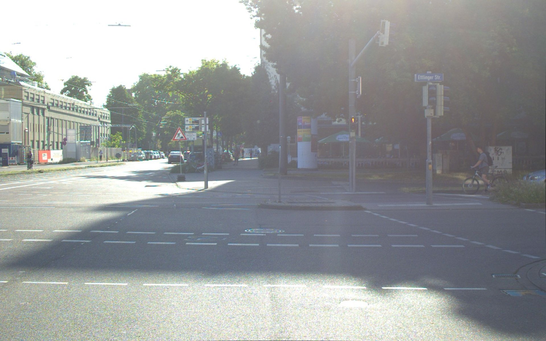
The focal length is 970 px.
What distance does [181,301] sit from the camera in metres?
10.4

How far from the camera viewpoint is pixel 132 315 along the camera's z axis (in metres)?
9.35

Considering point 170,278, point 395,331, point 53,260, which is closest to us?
point 395,331

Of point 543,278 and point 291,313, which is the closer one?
point 291,313

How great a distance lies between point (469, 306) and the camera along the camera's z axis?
406 inches

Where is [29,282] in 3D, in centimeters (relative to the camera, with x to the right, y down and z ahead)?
(-285, 134, 1145)

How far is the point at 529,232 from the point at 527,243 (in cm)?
212

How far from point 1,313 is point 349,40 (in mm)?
36450

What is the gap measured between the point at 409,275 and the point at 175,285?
3.25m

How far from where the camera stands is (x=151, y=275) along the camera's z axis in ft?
40.6

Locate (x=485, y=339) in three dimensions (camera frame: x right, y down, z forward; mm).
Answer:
(1855, 1484, 8454)

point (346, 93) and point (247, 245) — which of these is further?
point (346, 93)

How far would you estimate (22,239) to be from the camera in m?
16.8

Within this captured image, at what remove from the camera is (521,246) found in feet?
54.0

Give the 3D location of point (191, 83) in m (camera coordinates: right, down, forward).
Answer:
(-6.23, -6.51, 76.26)

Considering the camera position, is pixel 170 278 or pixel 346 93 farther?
pixel 346 93

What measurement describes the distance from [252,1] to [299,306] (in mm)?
43343

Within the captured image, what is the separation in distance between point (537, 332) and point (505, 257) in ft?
20.9

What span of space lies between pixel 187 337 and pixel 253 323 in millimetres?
918

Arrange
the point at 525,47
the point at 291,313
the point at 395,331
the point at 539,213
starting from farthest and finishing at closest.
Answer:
the point at 525,47 > the point at 539,213 > the point at 291,313 > the point at 395,331

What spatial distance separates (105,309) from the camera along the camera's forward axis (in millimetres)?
9675

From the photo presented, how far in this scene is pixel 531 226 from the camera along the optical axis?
20137 millimetres

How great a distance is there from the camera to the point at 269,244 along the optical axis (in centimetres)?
1664
